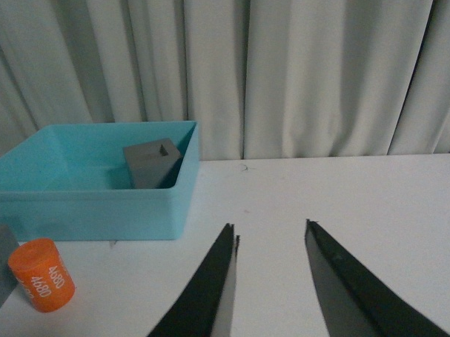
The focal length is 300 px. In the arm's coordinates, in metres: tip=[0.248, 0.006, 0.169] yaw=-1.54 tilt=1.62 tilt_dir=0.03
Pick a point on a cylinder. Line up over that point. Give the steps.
Cylinder: at (36, 264)
Spot straight below the gripper: below the picture
Offset right in the picture ≈ -0.229 m
Offset up in the picture ≈ 0.153 m
Picture right, in the arm's axes = (cos(yaw), sin(yaw)) = (cos(-1.54), sin(-1.54)) = (0.031, -1.000)
Picture up, in the arm's axes = (-sin(yaw), cos(yaw)) = (1.000, 0.031)
Move = offset right × picture right + offset up × picture up = -0.229 × (0.031, -1.000) + 0.153 × (1.000, 0.031) = (0.146, 0.234) m
Target = tip + move = (0.248, 0.006) + (0.146, 0.234) = (0.394, 0.240) m
Distance to move = √(0.146² + 0.234²) = 0.276 m
Already lined up (within 0.02 m)? 0.276 ≥ 0.02, so no
